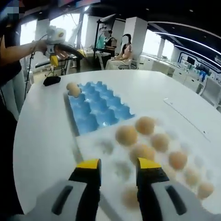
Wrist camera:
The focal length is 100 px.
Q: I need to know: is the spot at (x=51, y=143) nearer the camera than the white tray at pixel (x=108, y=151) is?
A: no
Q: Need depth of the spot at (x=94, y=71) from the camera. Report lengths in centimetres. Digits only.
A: 60.3
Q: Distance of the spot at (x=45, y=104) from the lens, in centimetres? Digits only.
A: 28.5
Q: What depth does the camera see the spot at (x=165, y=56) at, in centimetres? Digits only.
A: 455.9
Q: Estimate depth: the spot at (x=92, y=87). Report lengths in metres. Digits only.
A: 0.333
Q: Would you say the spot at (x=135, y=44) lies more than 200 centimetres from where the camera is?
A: yes
